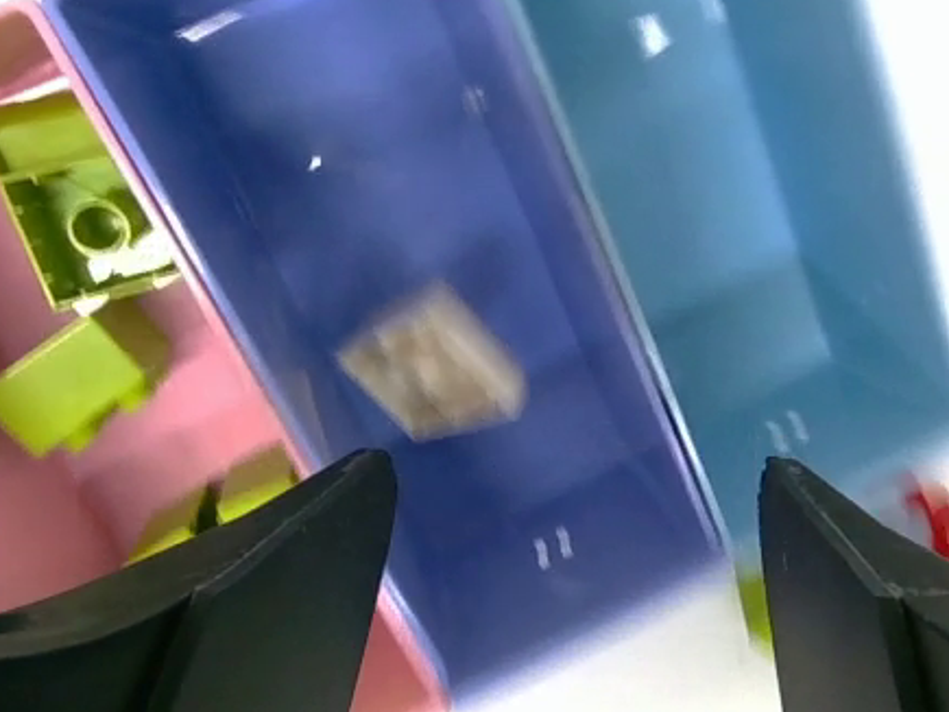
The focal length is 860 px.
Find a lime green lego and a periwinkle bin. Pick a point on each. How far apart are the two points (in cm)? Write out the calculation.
Lime green lego: at (99, 370), depth ≈ 19.5 cm
Periwinkle bin: at (310, 79), depth ≈ 22.0 cm
Difference across the image ≈ 8.5 cm
Depth difference = 22.0 - 19.5 = 2.5 cm
Total distance = sqrt(difference across the image^2 + depth difference^2) = sqrt(8.5^2 + 2.5^2) = 8.9 cm
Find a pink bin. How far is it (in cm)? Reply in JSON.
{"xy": [5, 527], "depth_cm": 19.0}
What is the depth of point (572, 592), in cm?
21.5
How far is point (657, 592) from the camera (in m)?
0.203
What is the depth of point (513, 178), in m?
0.238
